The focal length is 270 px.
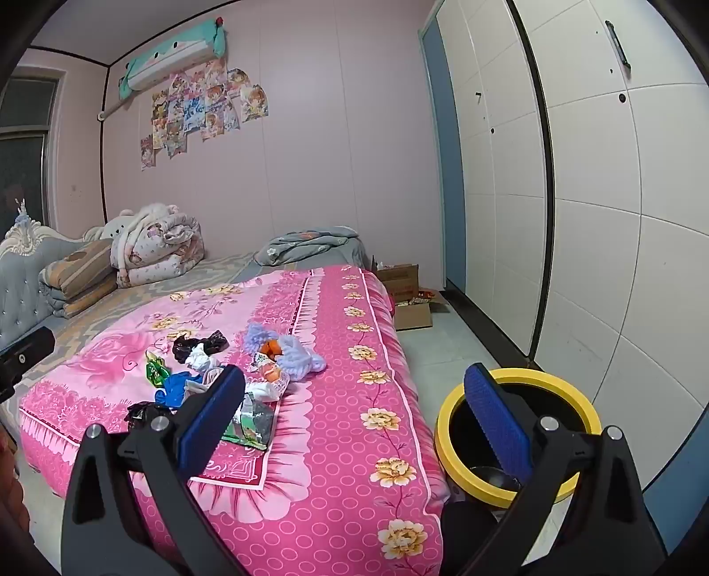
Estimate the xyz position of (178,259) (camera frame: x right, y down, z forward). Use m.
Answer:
(-1.142, -0.181, 1.469)

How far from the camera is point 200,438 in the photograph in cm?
6.5

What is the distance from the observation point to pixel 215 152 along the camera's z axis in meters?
1.65

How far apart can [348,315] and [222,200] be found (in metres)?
1.68

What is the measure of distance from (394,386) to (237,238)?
6.039 ft

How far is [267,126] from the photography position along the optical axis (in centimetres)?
160.7

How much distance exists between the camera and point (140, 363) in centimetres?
45.8

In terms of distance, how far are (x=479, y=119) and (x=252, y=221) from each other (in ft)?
5.29

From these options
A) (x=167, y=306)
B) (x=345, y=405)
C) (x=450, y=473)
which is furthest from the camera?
(x=167, y=306)

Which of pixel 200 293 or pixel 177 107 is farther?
pixel 177 107

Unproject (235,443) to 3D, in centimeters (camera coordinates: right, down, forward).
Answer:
(-14.6, 18.8, 26.6)

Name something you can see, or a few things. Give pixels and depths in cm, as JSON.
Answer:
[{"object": "yellow-rimmed bin", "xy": [553, 380], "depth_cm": 36.7}]

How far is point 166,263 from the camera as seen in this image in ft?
4.61

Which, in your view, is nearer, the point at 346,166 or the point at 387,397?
the point at 387,397

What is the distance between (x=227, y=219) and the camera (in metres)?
1.84

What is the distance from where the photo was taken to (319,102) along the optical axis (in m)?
1.56

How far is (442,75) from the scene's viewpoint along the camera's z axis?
1.27 m

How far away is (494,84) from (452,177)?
77.4cm
